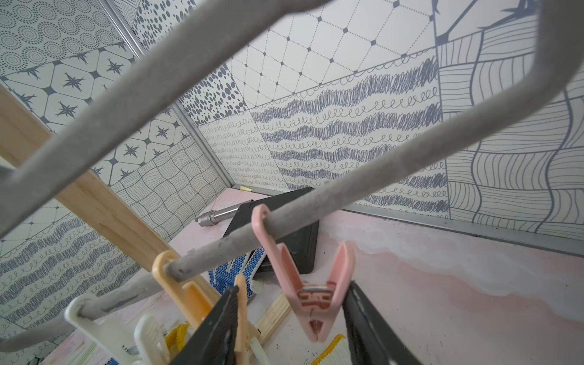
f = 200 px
Which is further into the scene, the point at x=434, y=115 or the point at x=363, y=130? -> the point at x=363, y=130
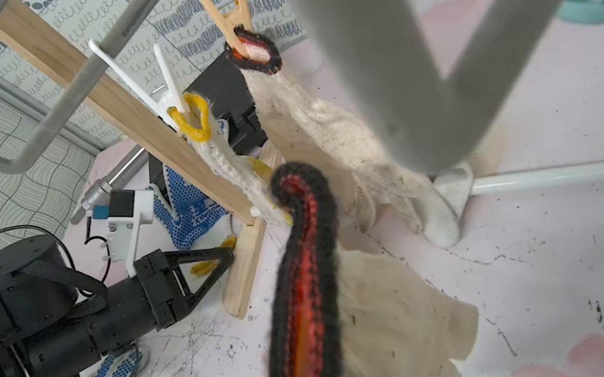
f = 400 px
Which is further into the scene, the point at x=329, y=371 or the point at x=9, y=73? -> the point at x=9, y=73
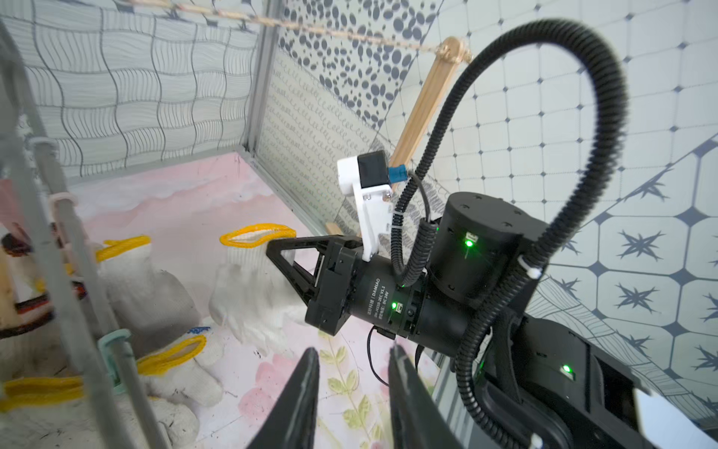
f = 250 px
Which is further into the scene, the point at x=289, y=158 or the point at x=258, y=38? -> the point at x=289, y=158
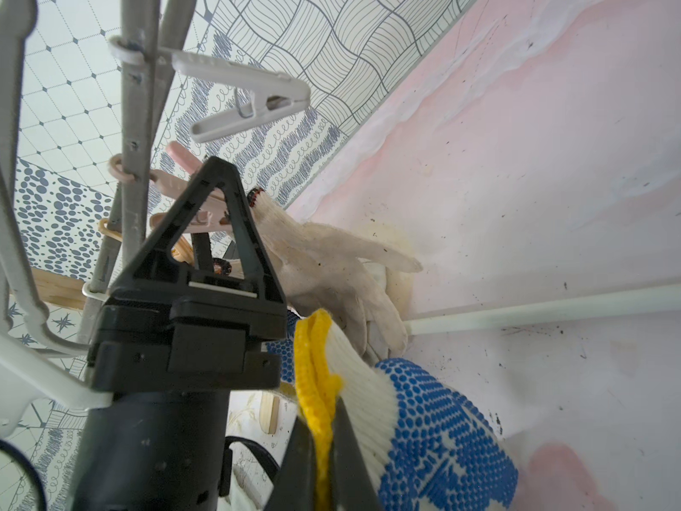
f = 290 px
Which is further into the scene, the point at x=71, y=220 or the point at x=394, y=324? -> the point at x=71, y=220
